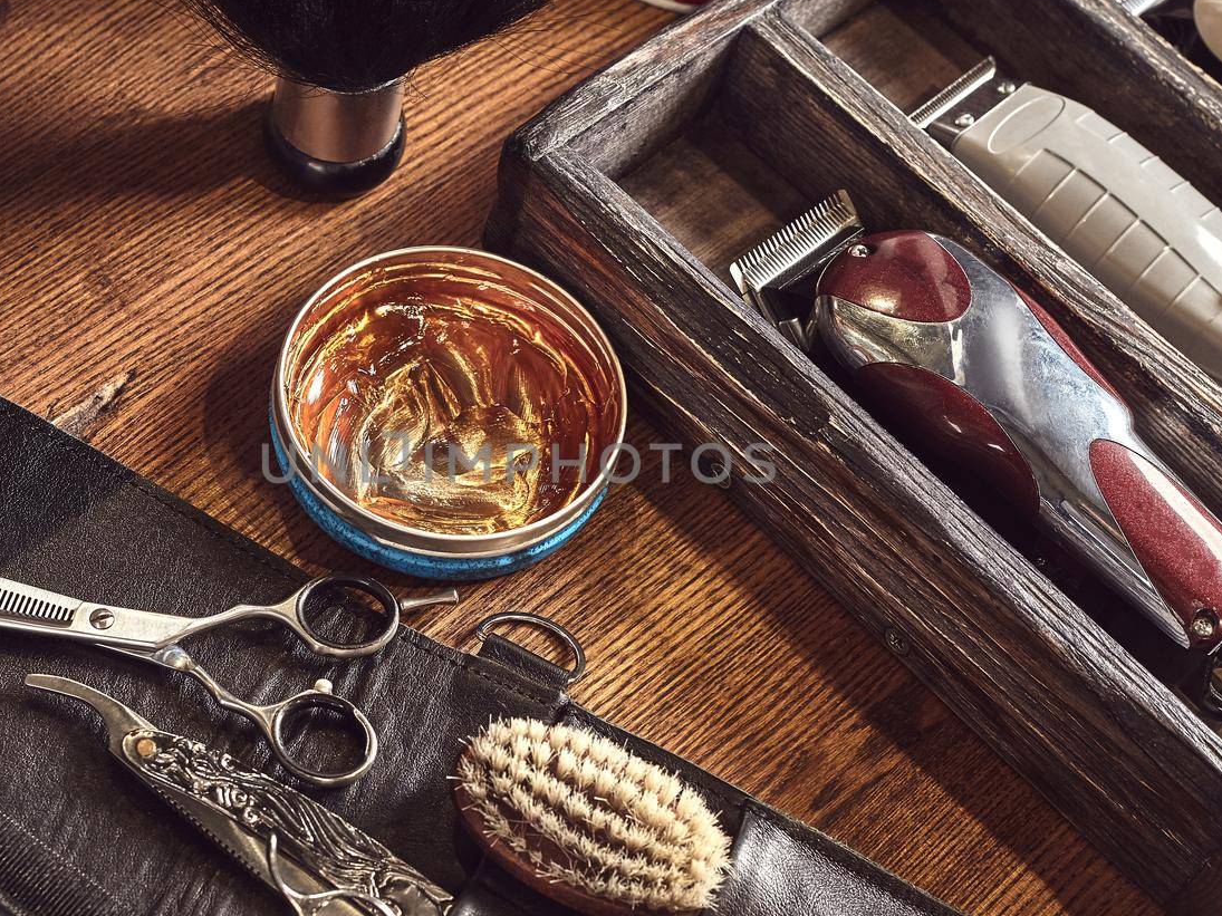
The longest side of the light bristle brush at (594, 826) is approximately 3 inches.
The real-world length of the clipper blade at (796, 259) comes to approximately 2 inches.
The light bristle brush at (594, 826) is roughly 2 inches across.
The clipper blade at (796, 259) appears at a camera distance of 31 inches.
